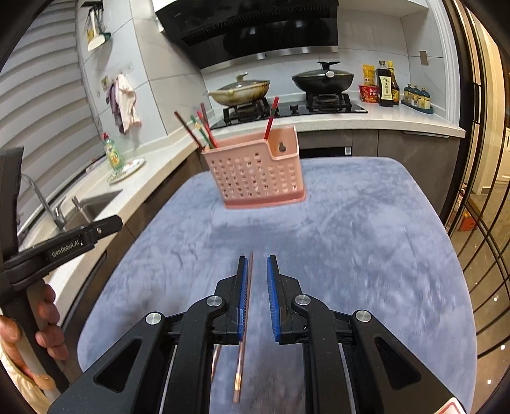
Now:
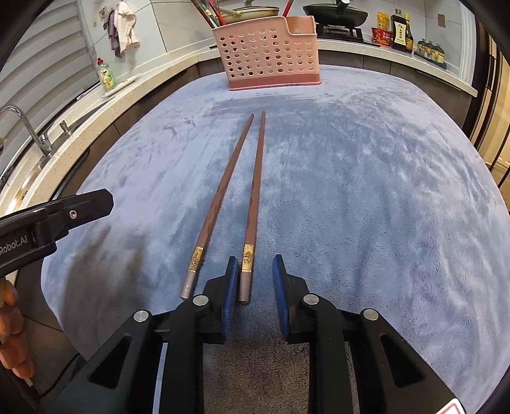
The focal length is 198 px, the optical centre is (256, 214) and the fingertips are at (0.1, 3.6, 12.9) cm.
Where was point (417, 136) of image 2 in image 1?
[381, 264]
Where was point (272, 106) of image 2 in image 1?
[259, 243]
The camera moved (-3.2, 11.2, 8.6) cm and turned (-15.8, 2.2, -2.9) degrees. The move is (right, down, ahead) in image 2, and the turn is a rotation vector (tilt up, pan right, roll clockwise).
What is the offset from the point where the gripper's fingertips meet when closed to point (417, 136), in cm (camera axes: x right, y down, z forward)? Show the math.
Match in image 1: (381, 264)
Lens distortion: too large to triangulate
Depth ~ 17.5 cm
Right of the camera ~ 20.6 cm
Down from the camera ~ -10.0 cm
Offset = (right, down, depth) - fingertips = (20.6, -10.0, 17.5) - (0.1, 3.6, 12.9) = (20.5, -13.6, 4.6) cm
Between the fingers? no
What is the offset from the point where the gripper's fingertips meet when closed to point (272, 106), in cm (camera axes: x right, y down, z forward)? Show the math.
Match in image 1: (259, 243)
Lens distortion: too large to triangulate
Depth ~ 25.6 cm
Right of the camera ~ 2.3 cm
Down from the camera ~ -15.6 cm
Offset = (right, down, depth) - fingertips = (2.3, -15.6, 25.6) - (0.1, 3.6, 12.9) = (2.2, -19.2, 12.7) cm
Between the fingers? no
